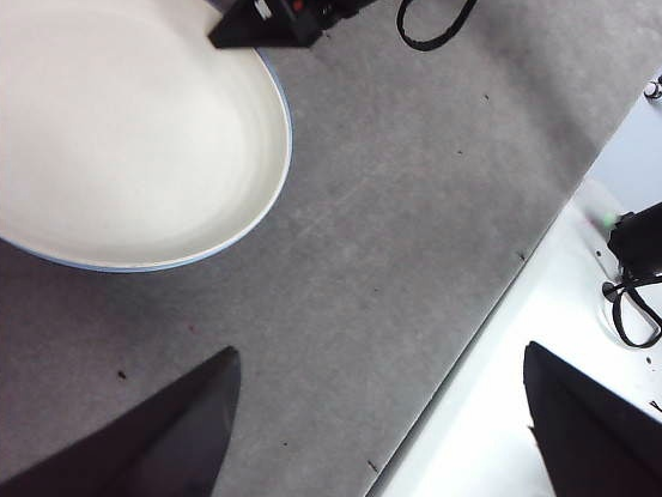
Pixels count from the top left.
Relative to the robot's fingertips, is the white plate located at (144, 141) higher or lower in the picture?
higher
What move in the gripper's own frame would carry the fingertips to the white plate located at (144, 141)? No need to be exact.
0.14 m left, then 0.01 m up, then 0.21 m forward
